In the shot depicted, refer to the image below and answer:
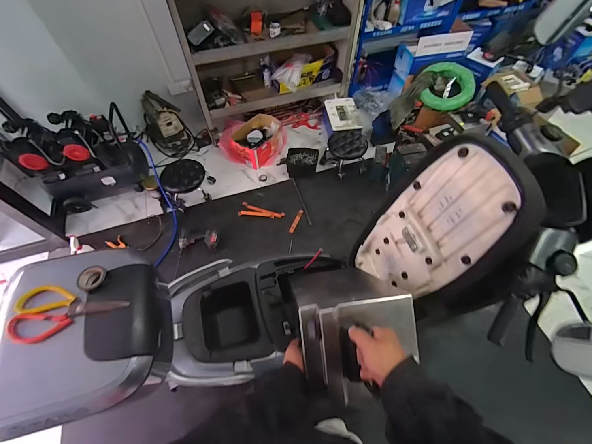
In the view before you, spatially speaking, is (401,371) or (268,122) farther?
(268,122)

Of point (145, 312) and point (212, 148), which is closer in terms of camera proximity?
point (145, 312)

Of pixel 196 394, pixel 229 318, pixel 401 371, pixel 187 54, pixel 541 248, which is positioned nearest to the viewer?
pixel 401 371

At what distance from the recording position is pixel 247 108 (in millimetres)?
2038

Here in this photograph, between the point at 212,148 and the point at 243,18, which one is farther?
the point at 212,148

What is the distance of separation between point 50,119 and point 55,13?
1.749 feet

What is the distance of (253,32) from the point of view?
5.763ft

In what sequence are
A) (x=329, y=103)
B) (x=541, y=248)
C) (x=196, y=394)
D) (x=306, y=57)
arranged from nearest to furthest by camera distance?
1. (x=541, y=248)
2. (x=196, y=394)
3. (x=306, y=57)
4. (x=329, y=103)

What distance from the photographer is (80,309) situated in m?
0.535

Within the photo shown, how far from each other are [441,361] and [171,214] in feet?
6.409

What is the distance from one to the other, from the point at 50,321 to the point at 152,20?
189.4 cm

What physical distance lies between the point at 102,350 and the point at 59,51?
6.019 feet

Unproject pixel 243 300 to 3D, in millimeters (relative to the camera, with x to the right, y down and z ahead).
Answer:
(-187, 281, 987)

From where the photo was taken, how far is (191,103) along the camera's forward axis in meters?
2.180

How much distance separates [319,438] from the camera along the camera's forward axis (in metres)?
0.312

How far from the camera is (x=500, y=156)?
52.6 cm

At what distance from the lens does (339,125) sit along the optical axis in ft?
6.422

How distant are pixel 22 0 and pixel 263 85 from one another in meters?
1.337

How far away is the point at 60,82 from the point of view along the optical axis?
1.616 metres

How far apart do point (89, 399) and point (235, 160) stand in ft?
5.511

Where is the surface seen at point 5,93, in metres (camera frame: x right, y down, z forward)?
(-1.608, -0.712, 1.534)

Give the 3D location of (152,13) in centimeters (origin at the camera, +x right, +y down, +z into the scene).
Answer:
(-86.8, -125.8, 167.5)

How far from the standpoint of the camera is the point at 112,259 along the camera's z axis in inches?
25.38
